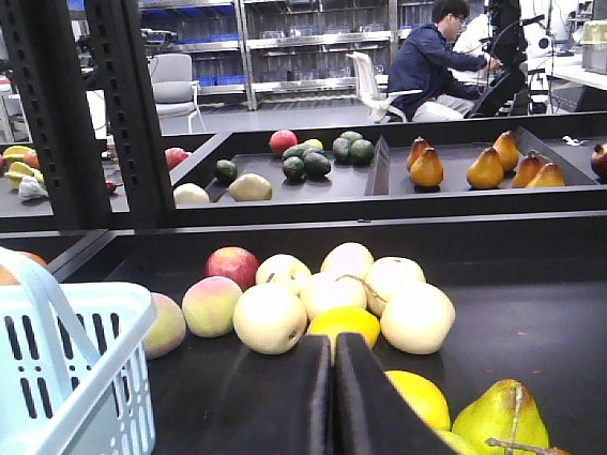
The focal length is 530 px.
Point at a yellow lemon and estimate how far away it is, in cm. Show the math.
Location: (344, 322)
Edges: (309, 325), (380, 327)
Span in pixels = √((380 - 309)² + (327 - 325)²) = 71 px
True span ≈ 8.0 cm
Distance = focal length · true span / span in pixels = 530 · 8.0 / 71 = 59.7 cm
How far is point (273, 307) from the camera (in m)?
0.600
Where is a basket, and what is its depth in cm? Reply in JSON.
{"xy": [63, 396], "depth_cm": 32.5}
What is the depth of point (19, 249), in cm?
88.0
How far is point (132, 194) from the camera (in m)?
0.854
